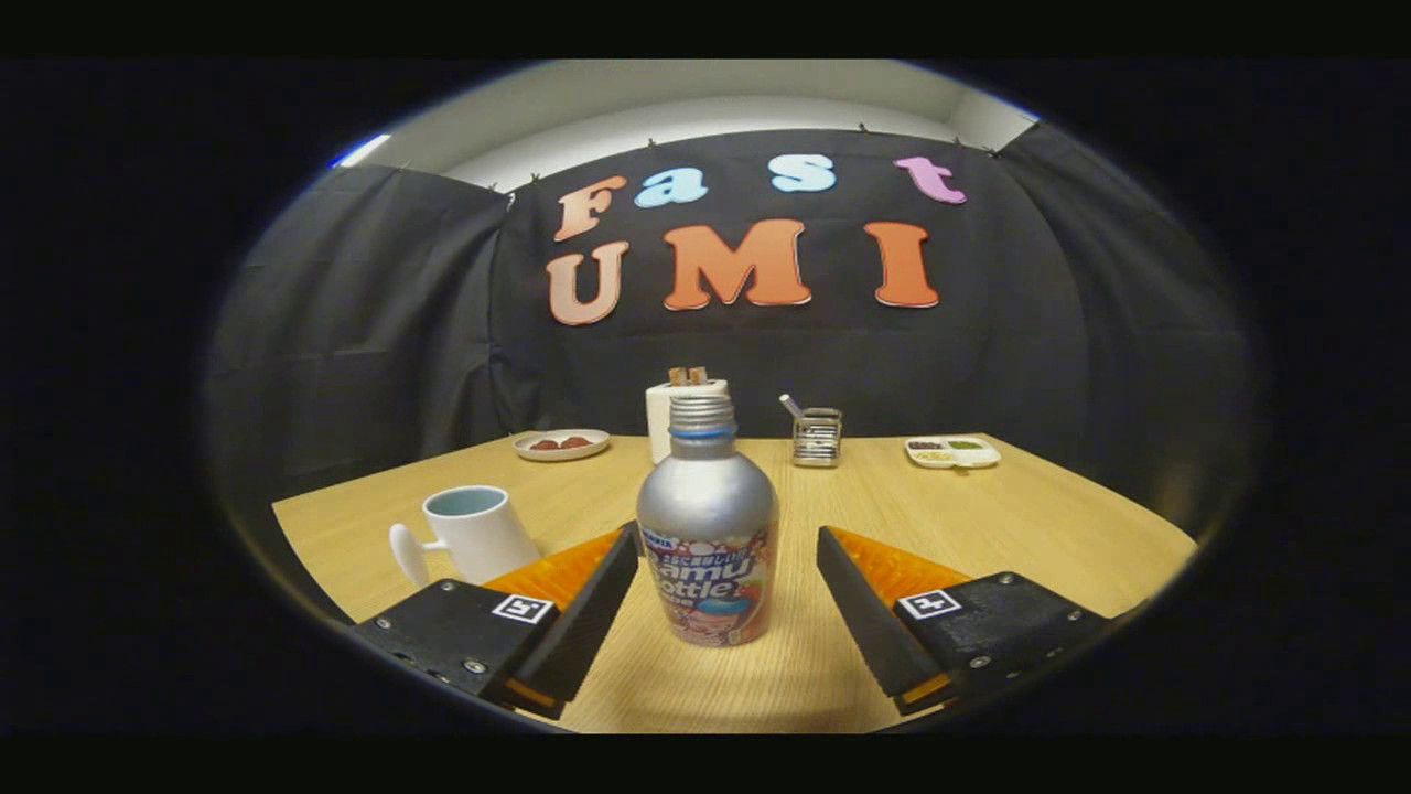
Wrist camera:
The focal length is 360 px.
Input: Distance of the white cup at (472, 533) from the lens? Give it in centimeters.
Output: Around 22.3 centimeters.
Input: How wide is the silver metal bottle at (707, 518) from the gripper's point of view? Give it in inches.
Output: It measures about 2.7 inches.
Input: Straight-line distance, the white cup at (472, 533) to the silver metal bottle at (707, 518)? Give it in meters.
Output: The distance is about 0.208 meters.
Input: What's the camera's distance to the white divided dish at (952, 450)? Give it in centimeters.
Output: It's roughly 58.3 centimeters from the lens.
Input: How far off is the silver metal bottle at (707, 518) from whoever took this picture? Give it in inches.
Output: Its depth is about 6.2 inches.
